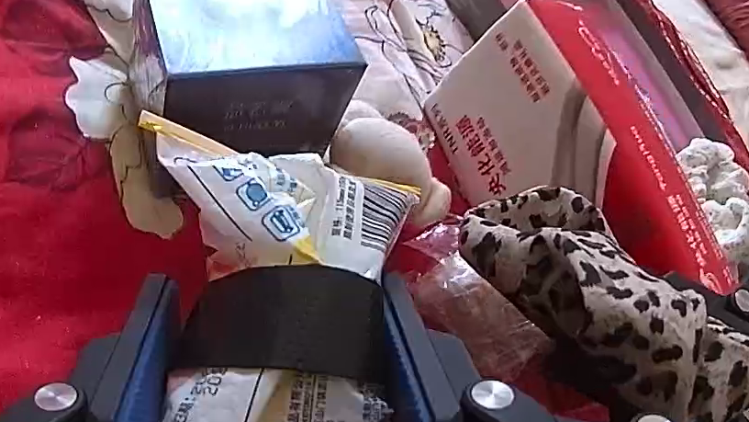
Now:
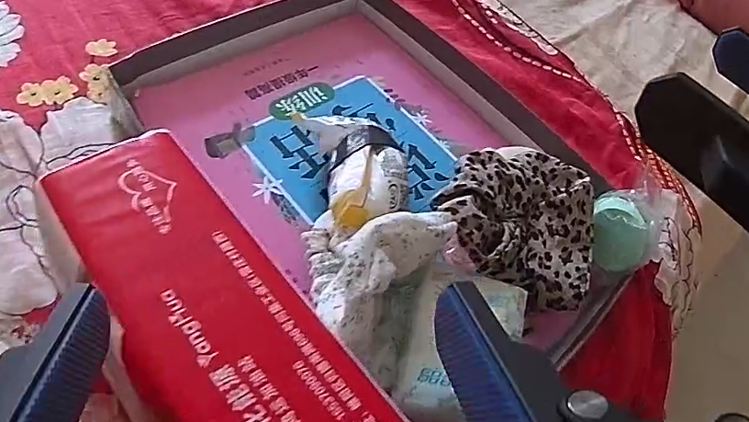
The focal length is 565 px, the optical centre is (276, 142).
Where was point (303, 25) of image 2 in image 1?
out of view
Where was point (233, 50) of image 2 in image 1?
out of view
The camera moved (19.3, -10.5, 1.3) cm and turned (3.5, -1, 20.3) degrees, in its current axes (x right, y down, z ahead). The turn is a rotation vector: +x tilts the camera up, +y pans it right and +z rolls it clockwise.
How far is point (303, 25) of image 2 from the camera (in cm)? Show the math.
Same point in image 1: out of view, so can't triangulate
Depth ≈ 43.7 cm
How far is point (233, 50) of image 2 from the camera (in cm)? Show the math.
Same point in image 1: out of view, so can't triangulate
Depth ≈ 40.6 cm
